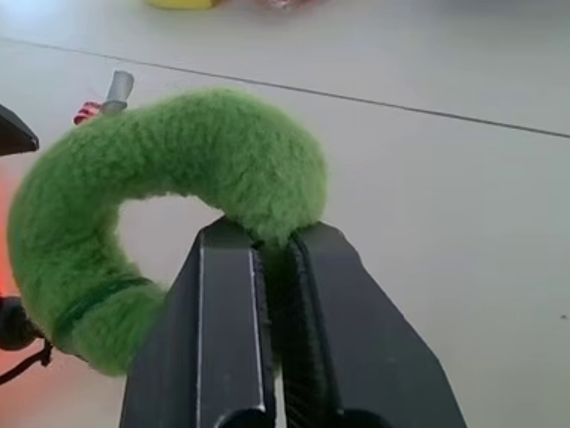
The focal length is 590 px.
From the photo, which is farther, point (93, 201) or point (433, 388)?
point (93, 201)

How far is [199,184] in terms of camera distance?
3.75 inches

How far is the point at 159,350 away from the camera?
66 mm

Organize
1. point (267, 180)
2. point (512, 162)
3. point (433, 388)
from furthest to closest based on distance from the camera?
point (512, 162), point (267, 180), point (433, 388)

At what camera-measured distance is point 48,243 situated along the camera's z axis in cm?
9.9

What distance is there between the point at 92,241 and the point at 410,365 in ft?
0.20

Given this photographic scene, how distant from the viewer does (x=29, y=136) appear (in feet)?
0.74

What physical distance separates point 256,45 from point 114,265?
317mm

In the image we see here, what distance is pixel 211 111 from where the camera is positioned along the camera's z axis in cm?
9.5

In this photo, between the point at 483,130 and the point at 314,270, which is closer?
the point at 314,270

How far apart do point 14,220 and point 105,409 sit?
114mm

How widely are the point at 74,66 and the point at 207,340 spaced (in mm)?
431

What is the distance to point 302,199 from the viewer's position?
0.292ft

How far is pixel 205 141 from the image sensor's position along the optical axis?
9.4 centimetres

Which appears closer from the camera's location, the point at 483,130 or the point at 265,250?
the point at 265,250

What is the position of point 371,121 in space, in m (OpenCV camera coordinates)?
(0.042, -0.045, 0.298)

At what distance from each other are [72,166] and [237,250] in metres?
0.04

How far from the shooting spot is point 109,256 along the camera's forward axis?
106mm

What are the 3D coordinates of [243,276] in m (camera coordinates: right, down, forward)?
(-0.005, 0.008, 0.074)

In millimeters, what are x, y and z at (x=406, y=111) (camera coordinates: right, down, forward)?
(59, -51, 300)

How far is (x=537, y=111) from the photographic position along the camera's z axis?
11.01 inches

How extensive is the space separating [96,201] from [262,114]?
0.106 ft

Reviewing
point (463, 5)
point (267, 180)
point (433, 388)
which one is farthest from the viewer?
point (463, 5)
